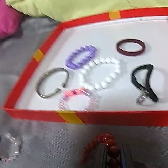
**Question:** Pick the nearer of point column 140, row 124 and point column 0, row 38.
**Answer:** point column 140, row 124

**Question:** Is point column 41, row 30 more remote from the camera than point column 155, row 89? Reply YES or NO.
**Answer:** YES

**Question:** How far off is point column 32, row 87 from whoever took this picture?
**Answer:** 30.3 centimetres

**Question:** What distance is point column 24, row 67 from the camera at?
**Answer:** 38.5 centimetres

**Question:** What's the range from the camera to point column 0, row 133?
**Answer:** 25.6 centimetres

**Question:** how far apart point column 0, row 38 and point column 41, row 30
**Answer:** 21.6 centimetres

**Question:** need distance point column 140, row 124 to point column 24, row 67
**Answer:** 31.3 centimetres

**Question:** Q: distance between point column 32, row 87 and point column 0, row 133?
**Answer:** 10.3 centimetres

